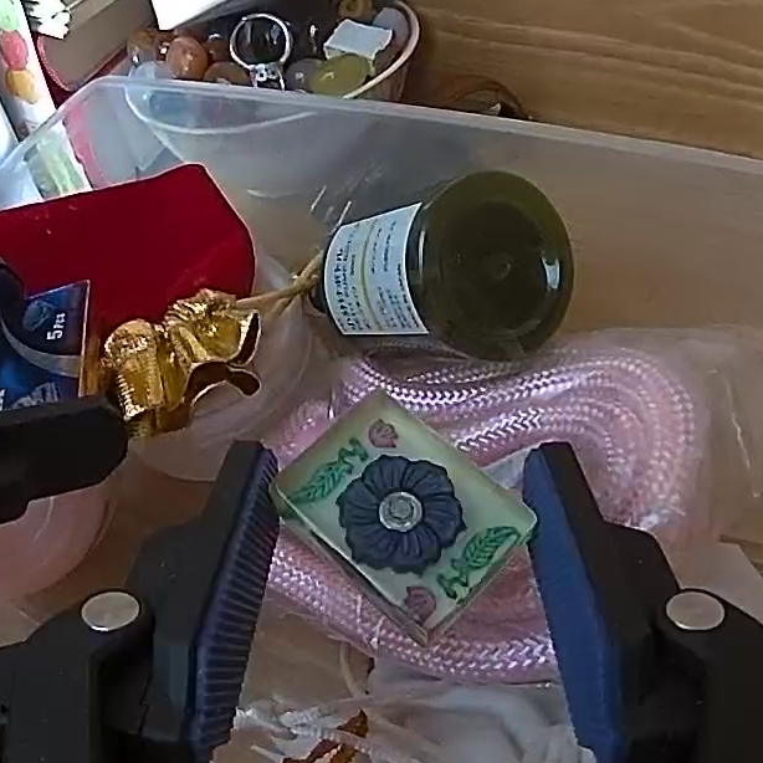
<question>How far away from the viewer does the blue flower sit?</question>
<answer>0.113 m.</answer>
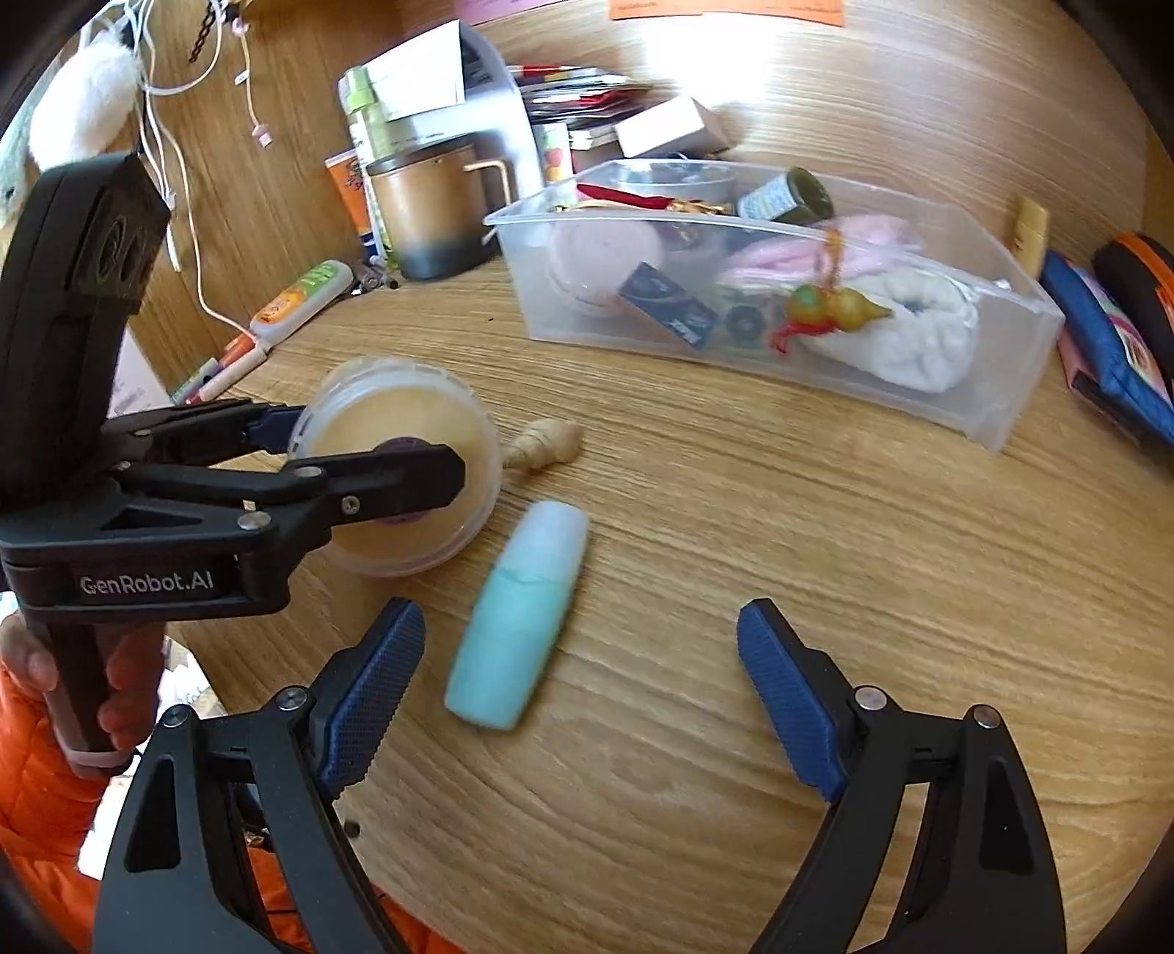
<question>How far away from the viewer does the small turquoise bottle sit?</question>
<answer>0.123 m.</answer>
